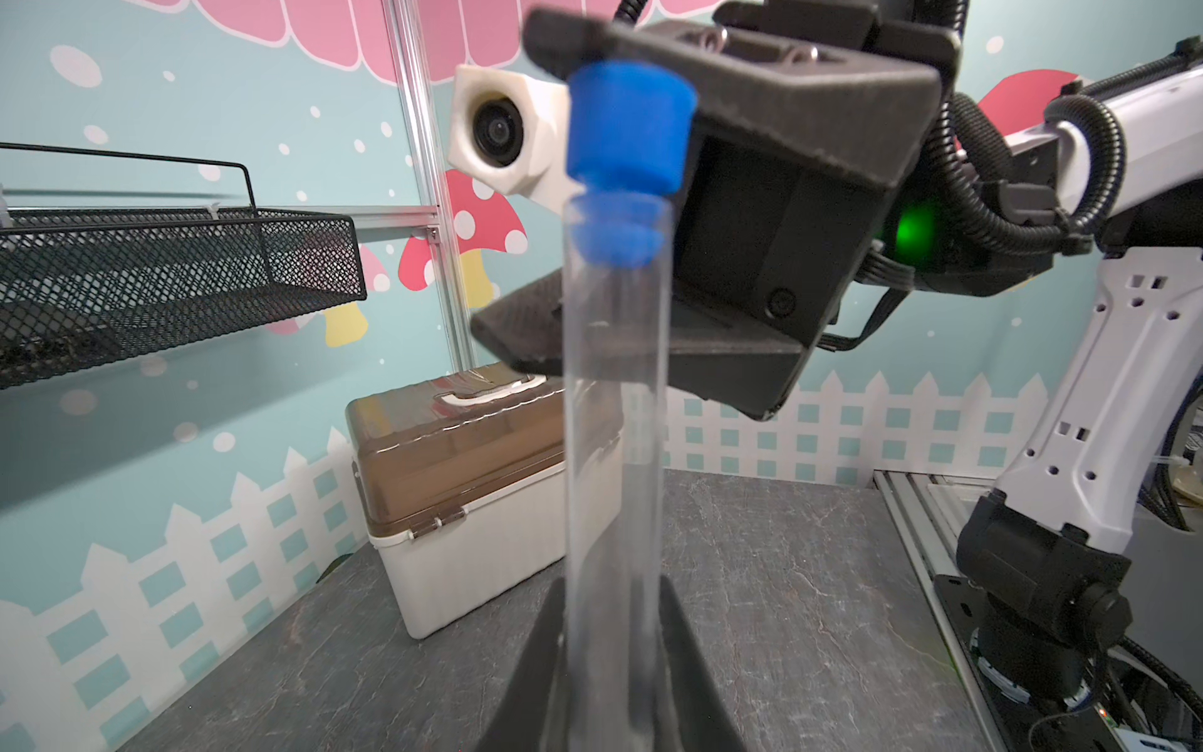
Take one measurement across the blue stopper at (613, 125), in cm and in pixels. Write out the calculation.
Physical span ~ 1.7 cm
Endpoints: (569, 121), (689, 132)
Span in the image = sqrt((689 - 569)**2 + (132 - 121)**2) = 121 px
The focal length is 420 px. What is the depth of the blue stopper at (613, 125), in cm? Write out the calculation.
Depth = focal length * physical span / span in the image = 420 * 1.7 / 121 = 5.9 cm
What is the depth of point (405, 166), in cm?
71.9
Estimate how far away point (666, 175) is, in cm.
6.1
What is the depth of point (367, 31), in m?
0.647
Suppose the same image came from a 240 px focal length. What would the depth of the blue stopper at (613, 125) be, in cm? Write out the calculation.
Depth = focal length * physical span / span in the image = 240 * 1.7 / 121 = 3.4 cm
